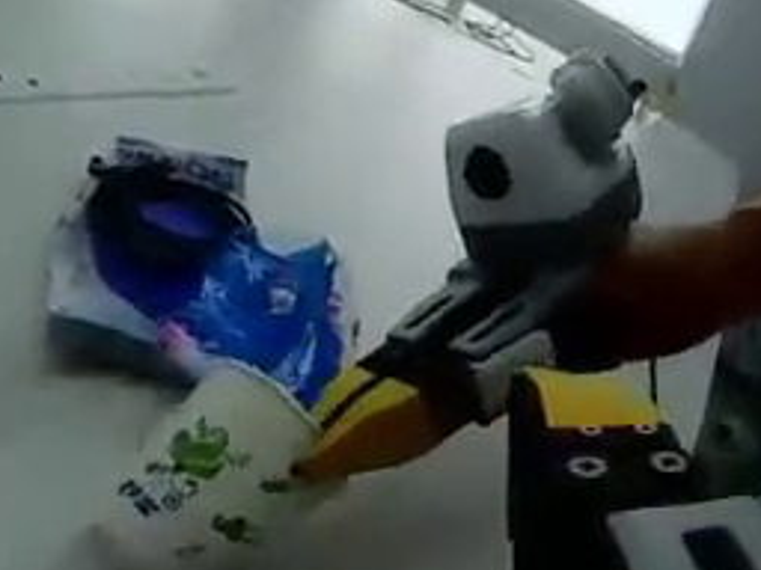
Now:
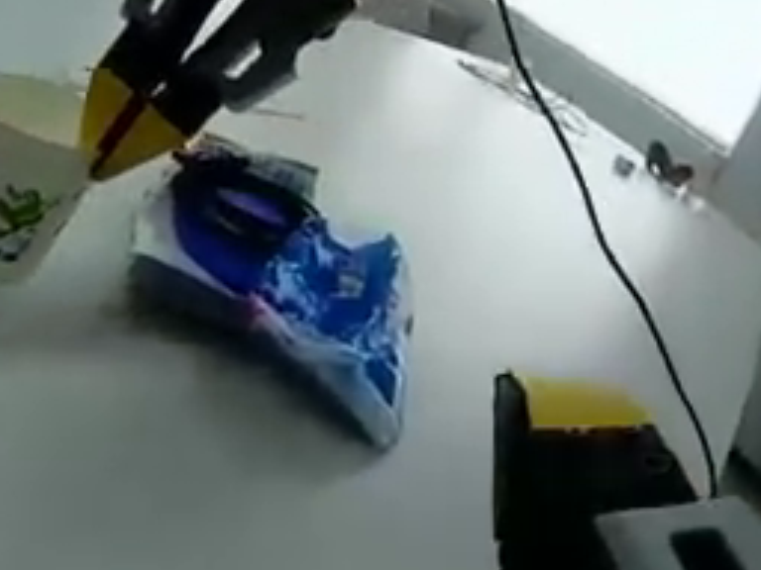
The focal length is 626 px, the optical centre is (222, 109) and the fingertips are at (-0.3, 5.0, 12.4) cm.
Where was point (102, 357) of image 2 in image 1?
[29, 422]
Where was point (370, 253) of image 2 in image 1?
[303, 261]
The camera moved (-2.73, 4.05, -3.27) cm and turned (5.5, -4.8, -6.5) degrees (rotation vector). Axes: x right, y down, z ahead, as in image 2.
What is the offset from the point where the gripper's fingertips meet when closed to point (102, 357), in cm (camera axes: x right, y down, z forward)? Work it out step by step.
Match in image 1: (29, 422)
Lens distortion: too large to triangulate
Depth by eye: about 27.2 cm
Right of the camera: about -5.6 cm
Down from the camera: about 11.6 cm
Offset = (right, down, depth) - fingertips = (-5.6, 11.6, 27.2) - (-0.3, 5.0, 12.4) = (-5.3, 6.6, 14.8) cm
Between the fingers? no
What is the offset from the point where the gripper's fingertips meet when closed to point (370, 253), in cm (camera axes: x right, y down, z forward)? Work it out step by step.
Match in image 1: (303, 261)
Lens distortion: small
With the camera's turn undone = (303, 261) rotated by (-5.5, 4.8, 6.5) degrees = (338, 341)
Disparity in y = 341 - 253 = 88 px
Pixels from centre = 341 - 109 = 232 px
Depth = (focal length * move down - pixels from centre * move ahead) / disparity = (626 * 4.05 - 232 * (-3.27)) / 88 = (2535.3 - (-758.64)) / 88 = 3293.94 / 88 = 37.4 cm
Right of the camera: about 9.2 cm
Down from the camera: about 9.0 cm
Offset = (right, down, depth) - fingertips = (9.2, 9.0, 37.4) - (-0.3, 5.0, 12.4) = (9.5, 4.0, 25.0) cm
Between the fingers? no
